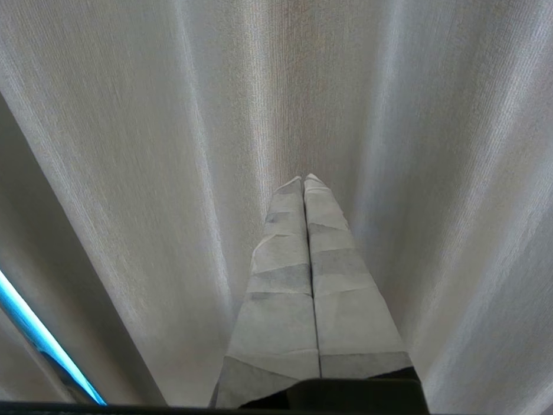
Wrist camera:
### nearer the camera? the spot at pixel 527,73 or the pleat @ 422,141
the spot at pixel 527,73

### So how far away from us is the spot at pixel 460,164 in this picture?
approximately 632 millimeters

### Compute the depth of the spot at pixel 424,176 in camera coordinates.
approximately 657 millimeters

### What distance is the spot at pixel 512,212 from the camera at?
approximately 665 millimeters

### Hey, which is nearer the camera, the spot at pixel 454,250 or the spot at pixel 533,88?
the spot at pixel 533,88

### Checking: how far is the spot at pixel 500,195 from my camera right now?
approximately 650 millimeters

